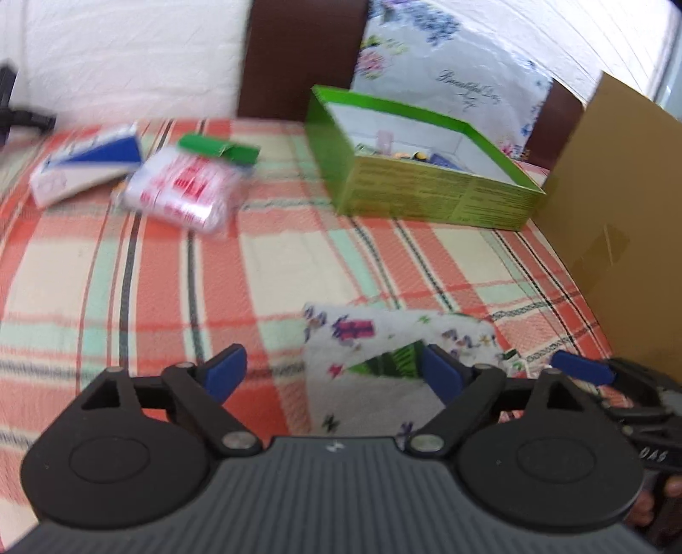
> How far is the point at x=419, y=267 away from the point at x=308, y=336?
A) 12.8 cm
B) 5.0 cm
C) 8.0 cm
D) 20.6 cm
A
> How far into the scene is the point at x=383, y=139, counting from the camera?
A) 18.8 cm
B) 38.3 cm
B
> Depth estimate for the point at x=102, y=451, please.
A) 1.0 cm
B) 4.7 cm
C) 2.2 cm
B
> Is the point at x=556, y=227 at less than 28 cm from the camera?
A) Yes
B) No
B
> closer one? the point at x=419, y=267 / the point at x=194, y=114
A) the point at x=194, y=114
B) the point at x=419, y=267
B
